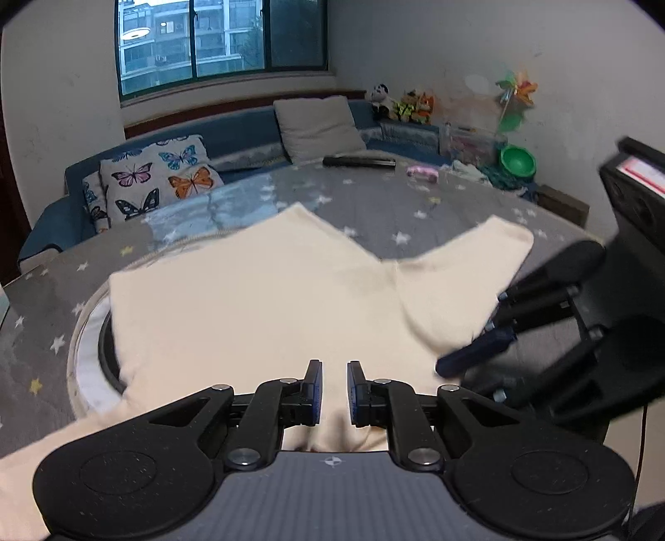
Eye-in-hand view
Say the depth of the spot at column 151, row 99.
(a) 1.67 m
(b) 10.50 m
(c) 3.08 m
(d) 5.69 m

(a)

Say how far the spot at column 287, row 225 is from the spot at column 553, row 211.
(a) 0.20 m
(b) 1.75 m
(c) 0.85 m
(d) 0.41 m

(b)

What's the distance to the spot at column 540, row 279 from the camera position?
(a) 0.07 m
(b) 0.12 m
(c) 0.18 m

(c)

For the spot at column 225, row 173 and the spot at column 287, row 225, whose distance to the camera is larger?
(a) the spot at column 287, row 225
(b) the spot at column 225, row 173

(b)

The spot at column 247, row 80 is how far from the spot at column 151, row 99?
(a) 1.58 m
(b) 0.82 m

(b)

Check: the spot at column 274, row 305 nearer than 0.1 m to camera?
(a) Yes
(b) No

(b)

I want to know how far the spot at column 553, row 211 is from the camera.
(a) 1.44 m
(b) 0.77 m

(a)

